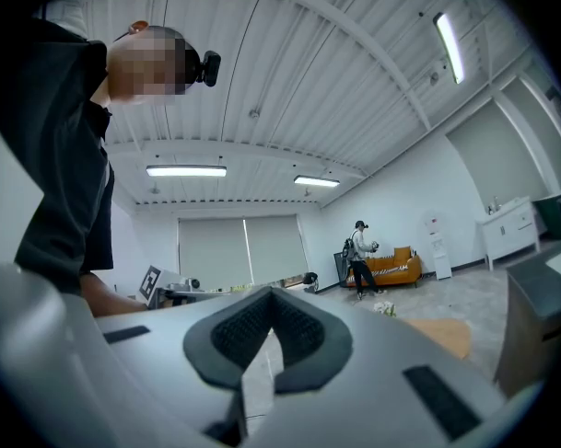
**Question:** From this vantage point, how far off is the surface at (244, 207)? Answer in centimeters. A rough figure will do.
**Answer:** Approximately 384 cm.

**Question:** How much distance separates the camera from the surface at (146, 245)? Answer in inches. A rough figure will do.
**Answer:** 102 in, roughly.

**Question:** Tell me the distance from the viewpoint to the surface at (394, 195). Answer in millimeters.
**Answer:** About 2832 mm.

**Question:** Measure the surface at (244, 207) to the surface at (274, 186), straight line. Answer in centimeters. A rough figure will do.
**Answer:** Roughly 108 cm in a straight line.

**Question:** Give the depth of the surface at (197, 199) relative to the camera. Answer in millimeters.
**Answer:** It's about 3183 mm away.

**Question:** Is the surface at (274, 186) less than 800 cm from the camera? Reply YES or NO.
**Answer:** YES

